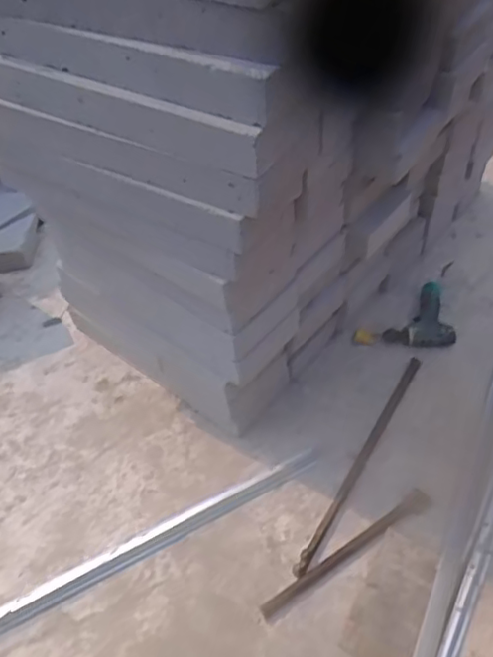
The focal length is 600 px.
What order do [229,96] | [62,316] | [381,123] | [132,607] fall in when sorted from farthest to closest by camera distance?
[62,316] > [132,607] > [381,123] > [229,96]

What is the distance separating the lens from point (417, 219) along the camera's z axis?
66.65 inches

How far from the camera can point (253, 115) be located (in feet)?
2.63

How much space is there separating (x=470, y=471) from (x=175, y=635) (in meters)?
0.69

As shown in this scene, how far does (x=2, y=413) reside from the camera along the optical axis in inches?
61.87

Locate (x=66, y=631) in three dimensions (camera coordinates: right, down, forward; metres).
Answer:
(-0.341, 0.574, 1.221)

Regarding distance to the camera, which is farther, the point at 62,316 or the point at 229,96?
the point at 62,316

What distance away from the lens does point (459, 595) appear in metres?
1.19

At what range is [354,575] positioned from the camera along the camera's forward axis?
4.020 ft

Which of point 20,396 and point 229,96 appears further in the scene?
point 20,396

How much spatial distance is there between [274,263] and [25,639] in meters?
0.85

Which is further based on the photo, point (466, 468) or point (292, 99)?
point (466, 468)

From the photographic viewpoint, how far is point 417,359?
1529 mm

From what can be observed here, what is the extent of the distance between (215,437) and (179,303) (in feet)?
1.35

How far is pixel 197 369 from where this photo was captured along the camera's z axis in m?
1.39

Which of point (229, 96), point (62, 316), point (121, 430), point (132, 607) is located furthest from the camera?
point (62, 316)

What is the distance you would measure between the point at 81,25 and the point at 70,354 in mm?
1035

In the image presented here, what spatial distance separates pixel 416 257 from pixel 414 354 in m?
0.33

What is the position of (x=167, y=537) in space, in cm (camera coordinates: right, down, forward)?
(-16.6, 43.7, 132.4)

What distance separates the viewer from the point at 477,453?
1357mm

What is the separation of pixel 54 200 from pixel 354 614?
1.00 m

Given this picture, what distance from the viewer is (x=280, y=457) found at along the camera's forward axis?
146.5 centimetres

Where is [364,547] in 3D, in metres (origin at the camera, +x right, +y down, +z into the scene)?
(0.240, 0.440, 1.255)
